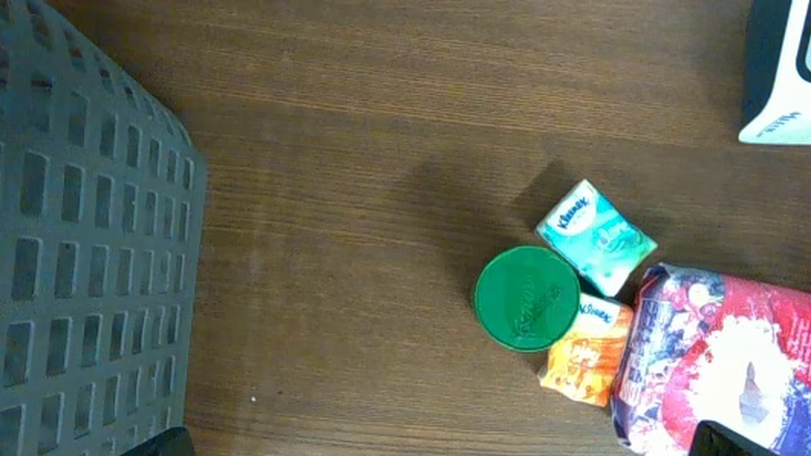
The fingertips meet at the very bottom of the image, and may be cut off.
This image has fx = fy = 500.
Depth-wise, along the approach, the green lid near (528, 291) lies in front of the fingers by 8.0 in.
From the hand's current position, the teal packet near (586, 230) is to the right.
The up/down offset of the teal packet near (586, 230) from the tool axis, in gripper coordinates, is 2.2 in down.
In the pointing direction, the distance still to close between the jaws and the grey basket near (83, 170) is 7.0 in.
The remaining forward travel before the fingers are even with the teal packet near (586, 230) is 10.5 in.
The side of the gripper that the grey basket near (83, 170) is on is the left.
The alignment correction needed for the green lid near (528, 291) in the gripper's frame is 2.0 in to the right and 2.9 in down.
